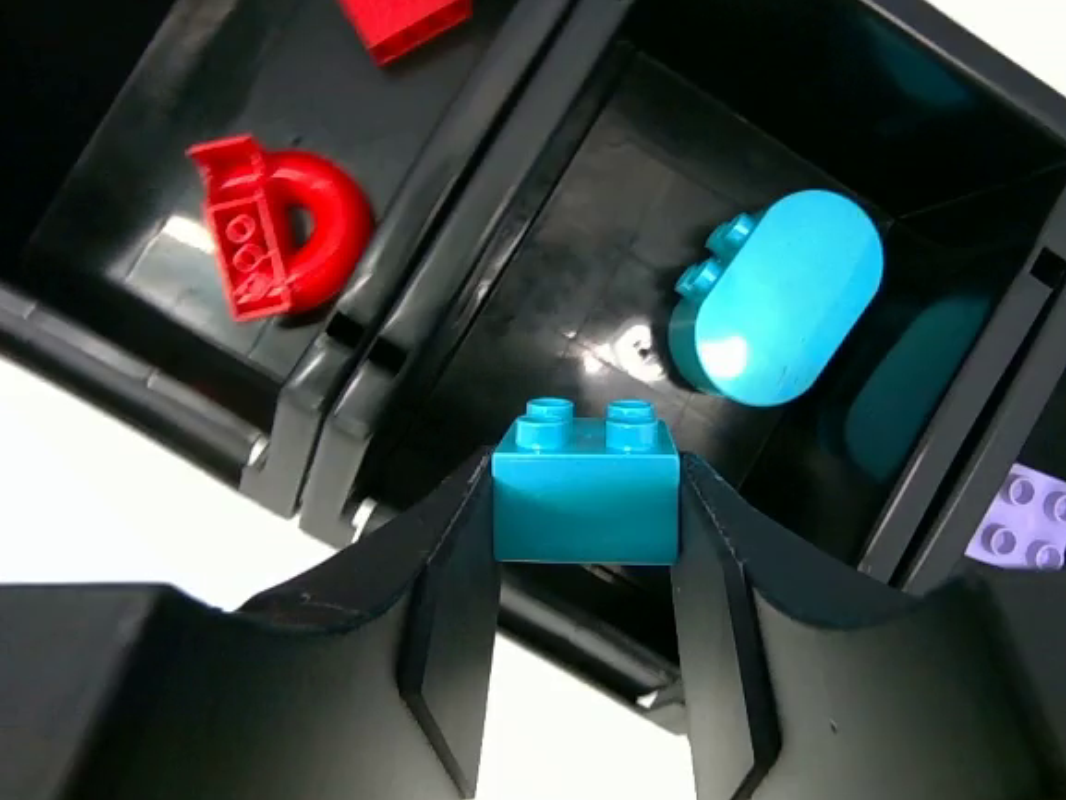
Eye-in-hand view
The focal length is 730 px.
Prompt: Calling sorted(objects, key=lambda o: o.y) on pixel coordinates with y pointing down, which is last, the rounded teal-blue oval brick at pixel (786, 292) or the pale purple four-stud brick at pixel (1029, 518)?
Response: the pale purple four-stud brick

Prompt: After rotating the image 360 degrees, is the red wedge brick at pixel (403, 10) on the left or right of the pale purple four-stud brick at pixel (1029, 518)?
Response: left

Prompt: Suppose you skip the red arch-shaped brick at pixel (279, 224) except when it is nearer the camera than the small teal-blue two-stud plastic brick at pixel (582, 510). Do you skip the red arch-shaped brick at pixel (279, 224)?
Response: yes

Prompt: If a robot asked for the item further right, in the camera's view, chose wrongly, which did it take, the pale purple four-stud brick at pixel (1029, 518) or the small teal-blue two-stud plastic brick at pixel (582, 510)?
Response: the small teal-blue two-stud plastic brick

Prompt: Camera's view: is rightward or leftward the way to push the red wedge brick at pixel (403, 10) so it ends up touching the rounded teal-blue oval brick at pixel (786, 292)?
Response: rightward

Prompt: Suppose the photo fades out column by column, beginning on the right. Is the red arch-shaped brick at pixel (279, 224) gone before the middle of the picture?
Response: no

